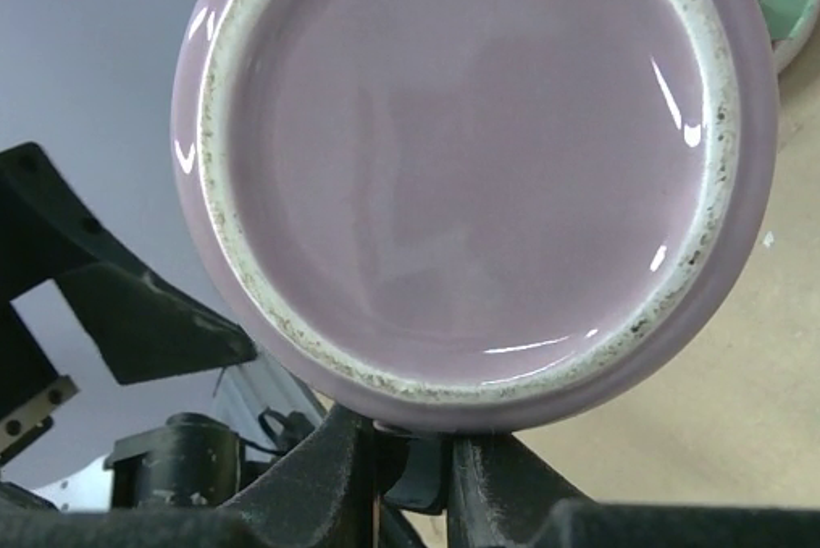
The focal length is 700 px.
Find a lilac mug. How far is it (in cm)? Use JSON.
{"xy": [473, 91], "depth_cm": 9.0}
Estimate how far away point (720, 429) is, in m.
0.283
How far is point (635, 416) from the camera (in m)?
0.319
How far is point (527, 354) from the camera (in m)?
0.095
